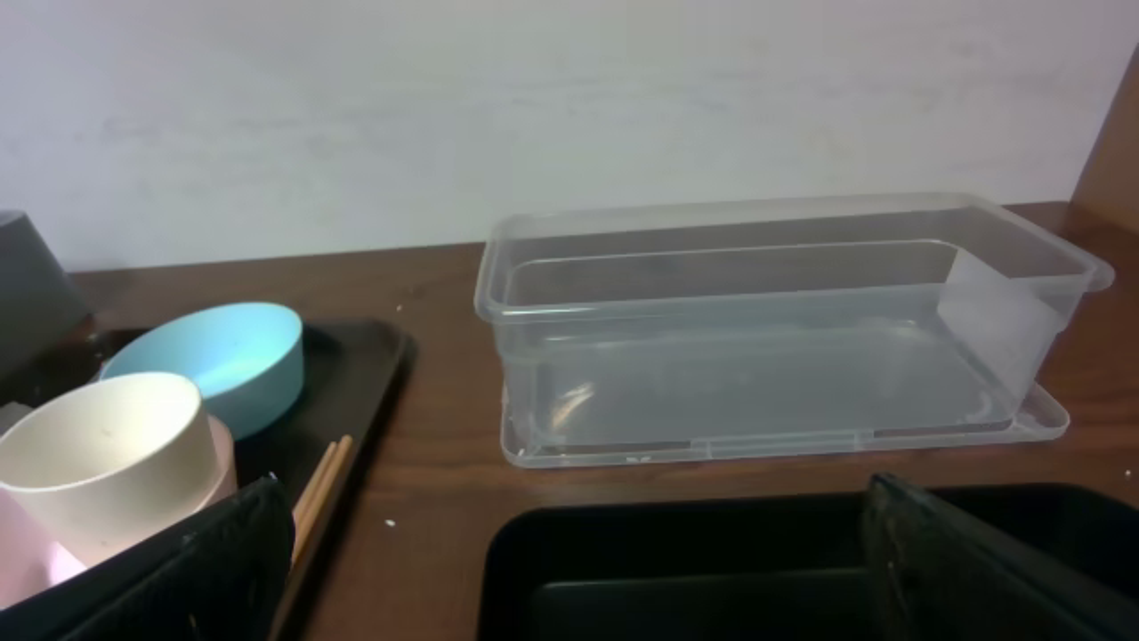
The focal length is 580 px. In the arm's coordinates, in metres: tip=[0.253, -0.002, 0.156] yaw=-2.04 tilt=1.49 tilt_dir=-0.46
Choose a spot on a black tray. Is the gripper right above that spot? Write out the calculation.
Black tray: pixel (705, 570)
Spot straight below the gripper: below the picture
Gap right in the picture: about 0.050 m
Gap up in the picture: about 0.107 m
Picture right, in the arm's axes = (cos(yaw), sin(yaw)) = (cos(-2.04), sin(-2.04)) = (-0.452, -0.892)
Picture up, in the arm's axes = (-sin(yaw), cos(yaw)) = (0.892, -0.452)
Move = gap right * picture right + gap up * picture up = 0.050 * (-0.452, -0.892) + 0.107 * (0.892, -0.452) = (0.073, -0.093) m
Target = tip + move = (0.253, -0.002) + (0.073, -0.093) = (0.326, -0.095) m
Distance to move = sqrt(0.073^2 + (-0.093)^2) = 0.118 m
Lined up (within 0.02 m)? 0.118 >= 0.02, so no
